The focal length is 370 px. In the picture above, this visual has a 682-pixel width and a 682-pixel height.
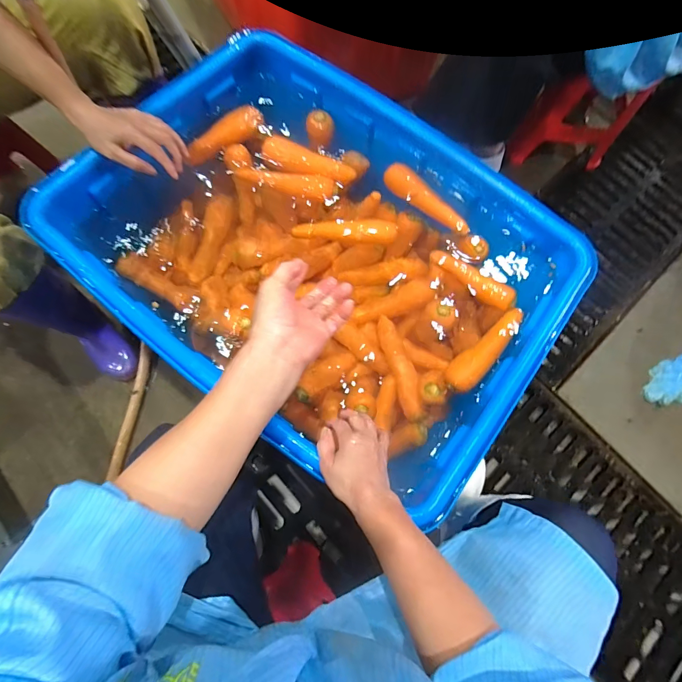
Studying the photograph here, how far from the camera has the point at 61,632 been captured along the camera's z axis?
0.635 ft

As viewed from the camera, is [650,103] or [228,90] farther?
[650,103]

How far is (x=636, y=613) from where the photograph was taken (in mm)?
752

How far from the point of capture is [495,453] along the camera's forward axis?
0.828m

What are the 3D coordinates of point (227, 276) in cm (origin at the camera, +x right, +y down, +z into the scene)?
(-20.7, -11.7, 67.6)

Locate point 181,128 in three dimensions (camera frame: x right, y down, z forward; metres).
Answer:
(-0.266, -0.353, 0.618)

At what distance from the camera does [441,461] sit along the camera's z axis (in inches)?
19.03

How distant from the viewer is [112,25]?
1.900 ft

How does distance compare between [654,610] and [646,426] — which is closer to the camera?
[654,610]

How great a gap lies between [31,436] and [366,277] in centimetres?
71.3

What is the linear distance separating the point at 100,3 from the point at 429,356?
73.5 centimetres

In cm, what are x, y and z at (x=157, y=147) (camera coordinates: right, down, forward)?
(-26.6, -28.1, 54.0)

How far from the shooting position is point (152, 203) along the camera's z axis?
0.638 metres

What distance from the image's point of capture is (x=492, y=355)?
0.566 meters

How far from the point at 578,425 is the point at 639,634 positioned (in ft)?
1.344

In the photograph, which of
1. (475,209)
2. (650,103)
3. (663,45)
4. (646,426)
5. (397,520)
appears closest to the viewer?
(397,520)

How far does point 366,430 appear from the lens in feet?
1.557

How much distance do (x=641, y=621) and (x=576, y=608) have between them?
2.096ft

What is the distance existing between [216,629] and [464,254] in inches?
23.62

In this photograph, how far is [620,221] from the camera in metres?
1.033

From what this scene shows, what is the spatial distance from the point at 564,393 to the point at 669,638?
1.664ft

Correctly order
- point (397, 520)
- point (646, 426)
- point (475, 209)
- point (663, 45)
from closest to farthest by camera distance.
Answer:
point (397, 520) < point (475, 209) < point (663, 45) < point (646, 426)

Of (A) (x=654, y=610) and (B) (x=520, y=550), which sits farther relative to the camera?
(A) (x=654, y=610)
